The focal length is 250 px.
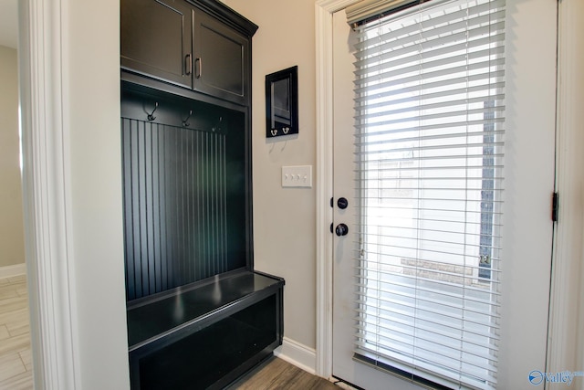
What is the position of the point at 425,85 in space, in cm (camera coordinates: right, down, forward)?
(59, -49, 111)

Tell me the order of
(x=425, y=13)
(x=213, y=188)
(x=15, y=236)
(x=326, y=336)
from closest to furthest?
(x=425, y=13) < (x=326, y=336) < (x=213, y=188) < (x=15, y=236)

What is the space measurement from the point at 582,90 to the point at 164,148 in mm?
1867

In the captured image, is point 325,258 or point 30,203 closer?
point 30,203

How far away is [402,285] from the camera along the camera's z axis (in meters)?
1.20

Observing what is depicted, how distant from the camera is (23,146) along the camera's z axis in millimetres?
688

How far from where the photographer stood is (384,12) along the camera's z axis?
1.17m

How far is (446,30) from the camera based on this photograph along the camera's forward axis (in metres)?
1.06

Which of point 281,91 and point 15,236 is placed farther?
point 15,236

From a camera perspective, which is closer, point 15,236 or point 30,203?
point 30,203

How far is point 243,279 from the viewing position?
1.67m

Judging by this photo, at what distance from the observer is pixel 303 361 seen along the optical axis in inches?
61.3

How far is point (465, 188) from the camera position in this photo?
1.04 metres

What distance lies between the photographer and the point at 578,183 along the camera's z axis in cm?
87

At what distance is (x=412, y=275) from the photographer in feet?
3.86

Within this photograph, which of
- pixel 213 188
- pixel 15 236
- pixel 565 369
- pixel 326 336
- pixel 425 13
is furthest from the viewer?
pixel 15 236

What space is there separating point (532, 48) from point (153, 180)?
1833 millimetres

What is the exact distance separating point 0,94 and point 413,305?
4.72 metres

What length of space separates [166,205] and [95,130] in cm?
81

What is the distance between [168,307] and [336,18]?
5.83 feet

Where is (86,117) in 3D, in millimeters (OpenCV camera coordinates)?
(-603, -227, 735)

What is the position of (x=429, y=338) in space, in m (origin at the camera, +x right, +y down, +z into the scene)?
(0.62, 0.65, 1.14)

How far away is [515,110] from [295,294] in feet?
4.69
